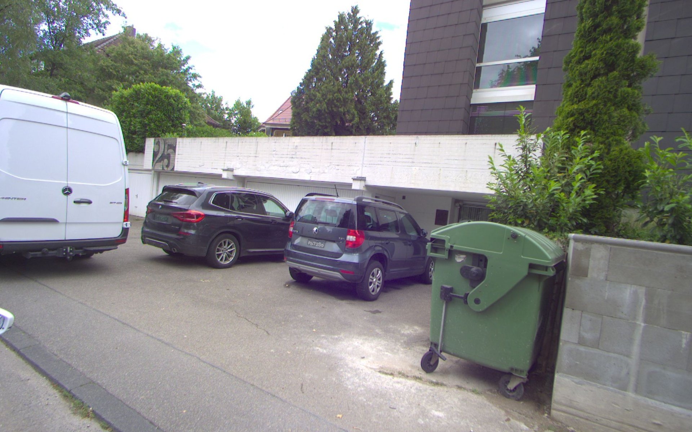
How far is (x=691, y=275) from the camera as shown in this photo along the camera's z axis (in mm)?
2407

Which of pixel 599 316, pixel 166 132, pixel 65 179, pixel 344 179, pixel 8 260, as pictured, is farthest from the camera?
pixel 166 132

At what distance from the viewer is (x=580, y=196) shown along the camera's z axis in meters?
4.19

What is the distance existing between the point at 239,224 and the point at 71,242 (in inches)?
111

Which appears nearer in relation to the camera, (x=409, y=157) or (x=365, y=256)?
(x=365, y=256)

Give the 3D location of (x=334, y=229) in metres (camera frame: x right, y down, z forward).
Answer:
(-0.22, 0.07, 5.77)

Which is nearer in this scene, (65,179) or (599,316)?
(599,316)

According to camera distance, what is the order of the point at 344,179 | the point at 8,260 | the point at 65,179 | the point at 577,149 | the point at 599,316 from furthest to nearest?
the point at 344,179 → the point at 8,260 → the point at 65,179 → the point at 577,149 → the point at 599,316

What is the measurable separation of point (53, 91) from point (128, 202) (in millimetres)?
16147

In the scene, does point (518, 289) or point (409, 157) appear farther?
point (409, 157)

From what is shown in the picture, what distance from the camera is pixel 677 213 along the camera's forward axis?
367 cm

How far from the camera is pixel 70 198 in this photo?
5.32 meters

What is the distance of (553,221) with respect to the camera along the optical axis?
13.9 ft

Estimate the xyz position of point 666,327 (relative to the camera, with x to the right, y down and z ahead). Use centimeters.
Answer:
(222, 68, 247)

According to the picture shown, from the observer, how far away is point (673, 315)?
2.46 meters

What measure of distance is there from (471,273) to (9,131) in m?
6.07

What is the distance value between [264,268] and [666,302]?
6.75 m

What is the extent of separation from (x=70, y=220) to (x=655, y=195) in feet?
25.2

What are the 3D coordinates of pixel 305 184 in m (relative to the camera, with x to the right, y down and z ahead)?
(-1.40, -1.31, 11.74)

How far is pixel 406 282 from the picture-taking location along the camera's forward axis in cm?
808

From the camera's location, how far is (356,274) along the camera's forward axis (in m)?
5.53

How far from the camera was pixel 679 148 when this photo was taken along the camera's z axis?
160 inches

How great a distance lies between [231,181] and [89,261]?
735 centimetres
